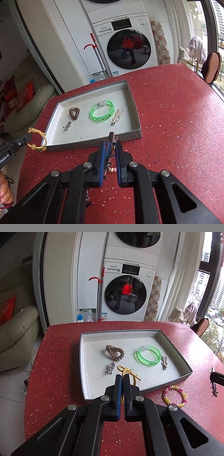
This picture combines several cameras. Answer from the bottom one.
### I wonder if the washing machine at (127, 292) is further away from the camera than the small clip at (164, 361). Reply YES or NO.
YES

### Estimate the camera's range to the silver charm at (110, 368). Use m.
0.268 m from the camera.

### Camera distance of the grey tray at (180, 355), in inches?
Close to 11.2 in.

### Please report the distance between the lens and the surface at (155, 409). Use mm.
Depth: 59 mm.

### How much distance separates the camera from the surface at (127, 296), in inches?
45.1 in from the camera.

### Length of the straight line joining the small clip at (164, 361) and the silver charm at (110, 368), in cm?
That's roughly 16.6 cm.

